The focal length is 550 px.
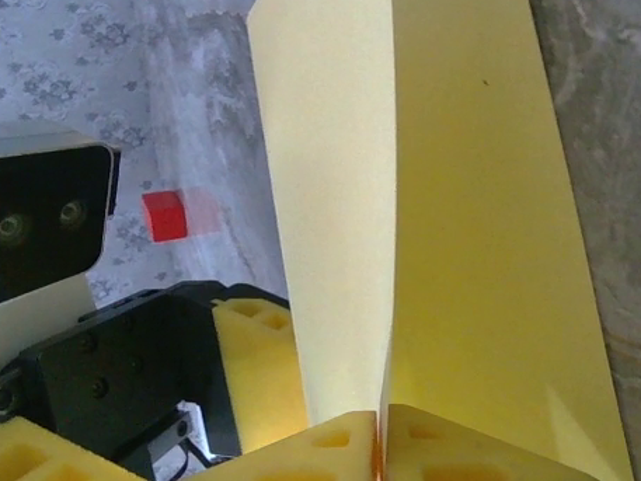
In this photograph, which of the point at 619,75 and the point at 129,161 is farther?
the point at 129,161

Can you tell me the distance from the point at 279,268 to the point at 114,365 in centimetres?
9.2

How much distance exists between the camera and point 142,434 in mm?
195

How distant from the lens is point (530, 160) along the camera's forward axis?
9.3 cm

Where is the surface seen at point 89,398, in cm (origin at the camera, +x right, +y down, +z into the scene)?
(-7.0, 4.8, 17.4)

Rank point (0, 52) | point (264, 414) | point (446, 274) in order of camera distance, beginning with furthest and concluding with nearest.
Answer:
point (0, 52), point (264, 414), point (446, 274)

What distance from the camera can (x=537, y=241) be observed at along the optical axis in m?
0.09

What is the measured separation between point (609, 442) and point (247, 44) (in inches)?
8.19

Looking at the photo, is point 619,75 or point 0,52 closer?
point 619,75

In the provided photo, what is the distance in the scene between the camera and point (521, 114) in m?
0.09

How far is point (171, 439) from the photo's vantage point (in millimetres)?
205

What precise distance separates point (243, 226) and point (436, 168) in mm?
203

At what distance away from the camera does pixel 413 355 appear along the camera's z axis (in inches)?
5.39

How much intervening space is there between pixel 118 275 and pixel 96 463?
591mm

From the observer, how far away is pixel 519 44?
0.09 m

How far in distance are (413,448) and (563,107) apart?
5.8 cm

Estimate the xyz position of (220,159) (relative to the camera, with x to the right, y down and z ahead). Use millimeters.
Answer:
(-58, -48, 331)

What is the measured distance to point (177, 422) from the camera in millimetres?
209

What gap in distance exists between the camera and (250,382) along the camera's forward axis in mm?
189

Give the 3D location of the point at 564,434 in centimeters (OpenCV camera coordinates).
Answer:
(4.5, 3.6, 9.7)

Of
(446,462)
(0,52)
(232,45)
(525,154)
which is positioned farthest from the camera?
(0,52)

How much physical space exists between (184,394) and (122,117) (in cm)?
50.7

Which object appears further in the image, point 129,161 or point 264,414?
point 129,161
